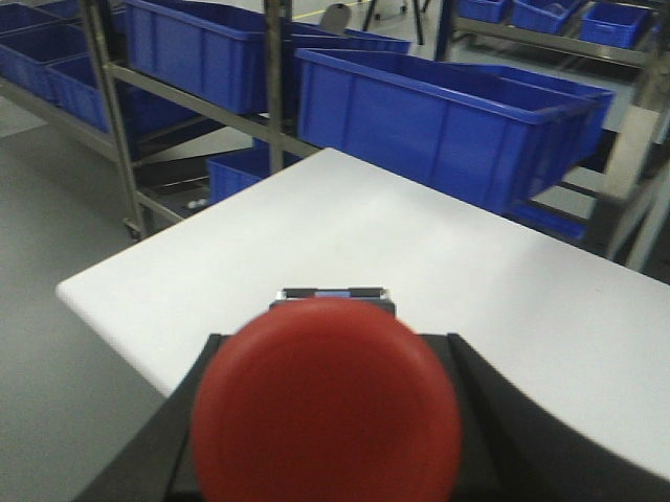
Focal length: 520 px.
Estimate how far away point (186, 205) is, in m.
1.649
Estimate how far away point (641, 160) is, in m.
0.671
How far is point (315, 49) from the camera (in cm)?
99.5
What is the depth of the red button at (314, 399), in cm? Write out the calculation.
True span ≈ 3.8 cm
Opposite edges: (196, 399), (455, 399)
Span in the image = 455 − 196 = 259 px
Distance = focal length × true span / span in the image = 520 × 3.8 / 259 = 7.6 cm
